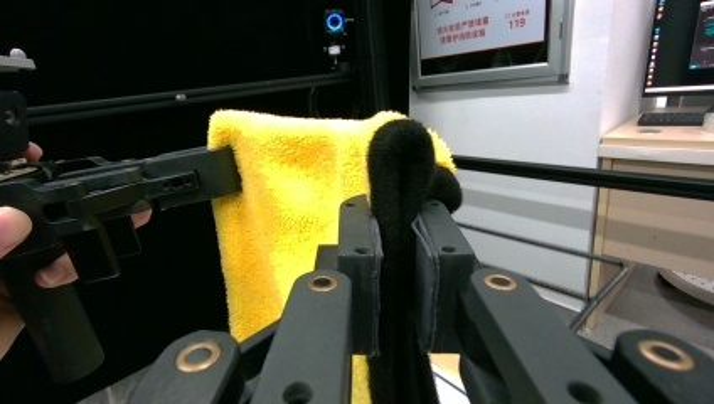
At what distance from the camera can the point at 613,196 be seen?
47.37 inches

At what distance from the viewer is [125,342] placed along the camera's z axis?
4.336 ft

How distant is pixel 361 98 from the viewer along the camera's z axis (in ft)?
4.824

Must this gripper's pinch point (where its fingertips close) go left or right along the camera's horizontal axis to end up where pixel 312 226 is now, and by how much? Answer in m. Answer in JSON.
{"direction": "left", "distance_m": 0.029}

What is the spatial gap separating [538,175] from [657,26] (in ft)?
2.692

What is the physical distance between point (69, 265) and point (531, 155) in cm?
139.5

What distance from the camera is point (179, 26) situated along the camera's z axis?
1041 millimetres

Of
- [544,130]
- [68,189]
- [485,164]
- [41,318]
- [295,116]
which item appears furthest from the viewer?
[295,116]

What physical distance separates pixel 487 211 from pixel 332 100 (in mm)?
795

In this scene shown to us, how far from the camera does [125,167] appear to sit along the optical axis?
0.608 feet

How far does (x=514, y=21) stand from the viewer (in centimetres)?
121.1

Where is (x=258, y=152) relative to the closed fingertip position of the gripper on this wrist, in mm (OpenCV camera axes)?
(-55, -30, 61)

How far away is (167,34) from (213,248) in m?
0.784

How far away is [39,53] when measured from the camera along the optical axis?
2.816 feet

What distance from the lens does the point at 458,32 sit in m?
1.361

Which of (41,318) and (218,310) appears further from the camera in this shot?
(218,310)

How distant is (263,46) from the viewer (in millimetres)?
1233

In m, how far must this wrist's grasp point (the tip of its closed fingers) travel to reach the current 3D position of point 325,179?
0.058

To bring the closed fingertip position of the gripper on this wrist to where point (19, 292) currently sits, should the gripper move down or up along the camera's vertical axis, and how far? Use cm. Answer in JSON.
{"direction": "down", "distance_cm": 3.6}

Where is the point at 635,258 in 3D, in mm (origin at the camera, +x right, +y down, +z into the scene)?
(931, 189, 1210)

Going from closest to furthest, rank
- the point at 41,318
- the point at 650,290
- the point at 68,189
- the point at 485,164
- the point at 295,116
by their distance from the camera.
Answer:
the point at 68,189 < the point at 41,318 < the point at 485,164 < the point at 295,116 < the point at 650,290

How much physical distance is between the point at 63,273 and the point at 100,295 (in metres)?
1.303

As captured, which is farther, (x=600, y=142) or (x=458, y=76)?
(x=458, y=76)

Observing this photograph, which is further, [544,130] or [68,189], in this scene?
[544,130]

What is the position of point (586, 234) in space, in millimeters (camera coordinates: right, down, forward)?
(805, 116, 1270)

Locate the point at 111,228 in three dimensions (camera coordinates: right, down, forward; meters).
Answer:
(-0.124, 0.013, 0.185)

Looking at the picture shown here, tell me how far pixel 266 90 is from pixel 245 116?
43.56 inches
